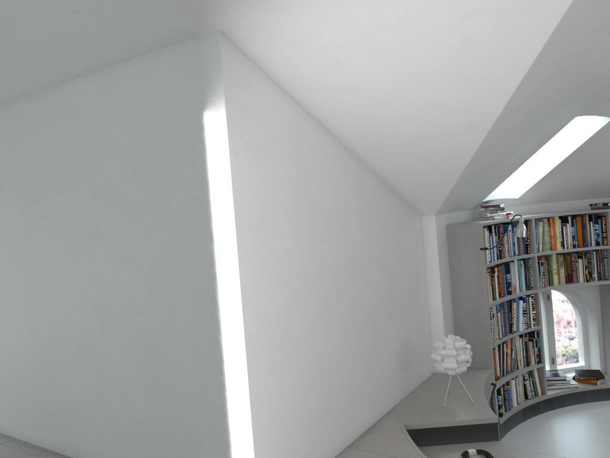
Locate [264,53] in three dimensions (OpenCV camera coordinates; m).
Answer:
(-0.23, -0.88, 2.92)

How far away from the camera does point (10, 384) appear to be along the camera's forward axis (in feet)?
13.8

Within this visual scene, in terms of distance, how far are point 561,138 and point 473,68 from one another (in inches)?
117

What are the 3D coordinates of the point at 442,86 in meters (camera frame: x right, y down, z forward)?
(0.77, -0.71, 2.96)

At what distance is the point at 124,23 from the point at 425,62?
1.62m

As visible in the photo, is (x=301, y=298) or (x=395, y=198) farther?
(x=395, y=198)

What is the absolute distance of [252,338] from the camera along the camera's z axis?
112 inches

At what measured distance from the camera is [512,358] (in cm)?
533

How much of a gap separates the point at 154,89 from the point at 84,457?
8.47 ft

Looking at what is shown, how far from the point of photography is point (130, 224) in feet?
10.7

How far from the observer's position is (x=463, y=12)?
2400 mm

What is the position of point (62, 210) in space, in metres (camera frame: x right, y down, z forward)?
(-1.68, -0.02, 3.66)

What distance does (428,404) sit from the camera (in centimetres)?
422

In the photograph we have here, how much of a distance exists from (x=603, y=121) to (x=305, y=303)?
3.47 meters

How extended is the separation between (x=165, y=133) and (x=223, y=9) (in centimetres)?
80

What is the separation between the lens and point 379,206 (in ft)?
13.9

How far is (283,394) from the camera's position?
304cm

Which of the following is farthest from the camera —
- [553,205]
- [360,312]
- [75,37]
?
[553,205]

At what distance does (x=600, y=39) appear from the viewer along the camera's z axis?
2.95m

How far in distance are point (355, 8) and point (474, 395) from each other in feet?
10.8

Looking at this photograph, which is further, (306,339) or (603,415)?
(603,415)

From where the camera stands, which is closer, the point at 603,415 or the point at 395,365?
the point at 395,365

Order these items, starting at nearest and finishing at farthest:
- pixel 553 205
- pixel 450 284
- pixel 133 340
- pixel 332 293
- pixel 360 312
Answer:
1. pixel 133 340
2. pixel 332 293
3. pixel 360 312
4. pixel 450 284
5. pixel 553 205
